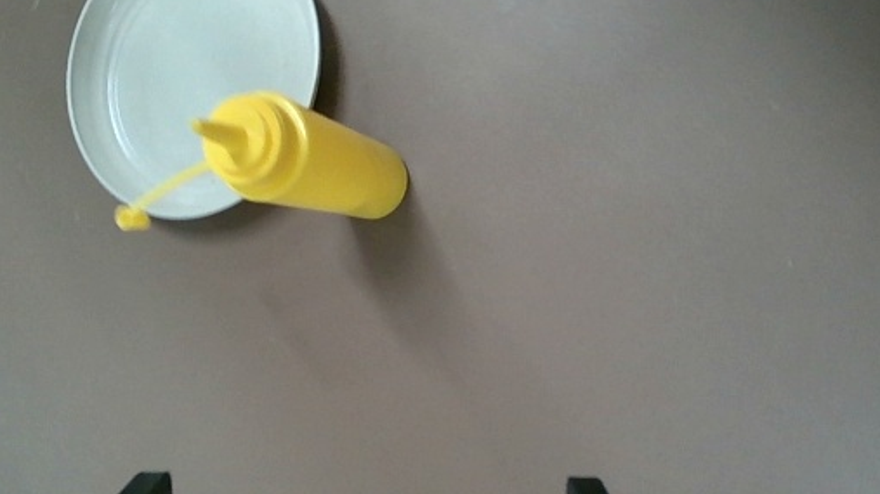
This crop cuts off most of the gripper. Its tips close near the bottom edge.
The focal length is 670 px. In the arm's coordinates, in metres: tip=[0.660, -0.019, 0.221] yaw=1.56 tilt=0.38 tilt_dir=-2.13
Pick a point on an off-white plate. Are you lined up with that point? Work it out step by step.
Off-white plate: at (200, 18)
Going straight down, the gripper lands at: (523, 383)
Offset right in the image: about -0.210 m
Offset up in the image: about 0.237 m
Image right, in the arm's axes = (cos(yaw), sin(yaw)) = (cos(1.56), sin(1.56)) = (0.011, 1.000)
Image up, in the arm's axes = (-sin(yaw), cos(yaw)) = (-1.000, 0.011)
Move = offset right * image right + offset up * image up = -0.210 * (0.011, 1.000) + 0.237 * (-1.000, 0.011) = (-0.239, -0.207) m
New position = tip + move = (0.660, -0.019) + (-0.239, -0.207) = (0.421, -0.226) m
Length of the move = sqrt((-0.239)^2 + (-0.207)^2) = 0.316 m
Lined up (within 0.02 m)? 0.316 >= 0.02, so no
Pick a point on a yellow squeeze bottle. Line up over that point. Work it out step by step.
Yellow squeeze bottle: at (282, 153)
Going straight down, the gripper lands at: (523, 383)
Offset right in the image: about -0.073 m
Offset up in the image: about 0.107 m
Image right, in the arm's axes = (cos(yaw), sin(yaw)) = (cos(1.56), sin(1.56)) = (0.011, 1.000)
Image up, in the arm's axes = (-sin(yaw), cos(yaw)) = (-1.000, 0.011)
Move = offset right * image right + offset up * image up = -0.073 * (0.011, 1.000) + 0.107 * (-1.000, 0.011) = (-0.108, -0.072) m
New position = tip + move = (0.660, -0.019) + (-0.108, -0.072) = (0.552, -0.091) m
Length of the move = sqrt((-0.108)^2 + (-0.072)^2) = 0.130 m
Already lined up (within 0.02 m)? 0.130 >= 0.02, so no
